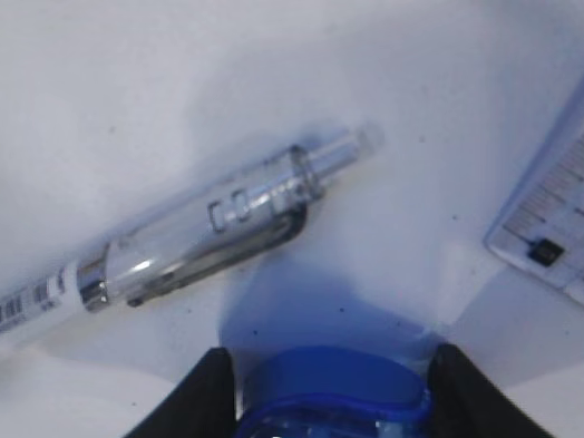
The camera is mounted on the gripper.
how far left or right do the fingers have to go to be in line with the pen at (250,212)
1.4 cm left
